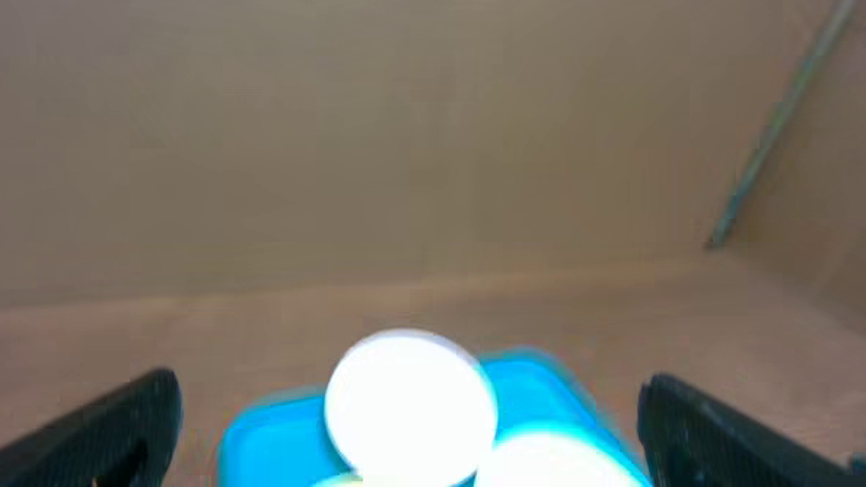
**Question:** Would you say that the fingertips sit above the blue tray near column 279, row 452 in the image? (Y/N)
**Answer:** Y.

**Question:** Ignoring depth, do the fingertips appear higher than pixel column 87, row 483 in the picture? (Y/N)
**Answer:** Y.

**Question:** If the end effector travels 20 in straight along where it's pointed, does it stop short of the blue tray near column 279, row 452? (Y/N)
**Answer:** N.

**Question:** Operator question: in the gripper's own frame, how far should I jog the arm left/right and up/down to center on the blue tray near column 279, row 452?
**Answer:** The sideways and vertical offset from the gripper's axis to the blue tray near column 279, row 452 is 13 cm left and 34 cm down.

